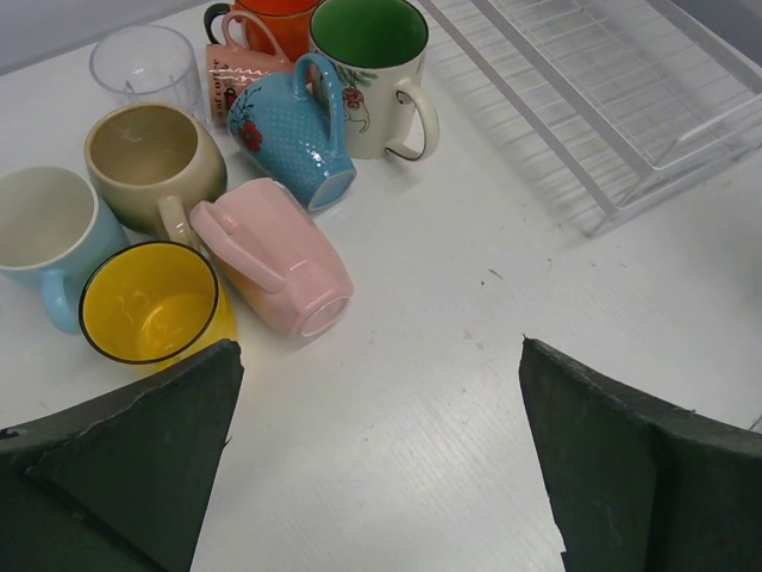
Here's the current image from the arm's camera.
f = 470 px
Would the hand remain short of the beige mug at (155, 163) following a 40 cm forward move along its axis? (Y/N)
N
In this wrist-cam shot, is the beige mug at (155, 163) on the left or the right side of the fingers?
left
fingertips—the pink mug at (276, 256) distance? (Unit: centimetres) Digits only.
20.2
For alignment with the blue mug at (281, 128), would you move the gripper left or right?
left
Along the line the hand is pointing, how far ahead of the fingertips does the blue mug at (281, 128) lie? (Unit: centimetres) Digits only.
26.8
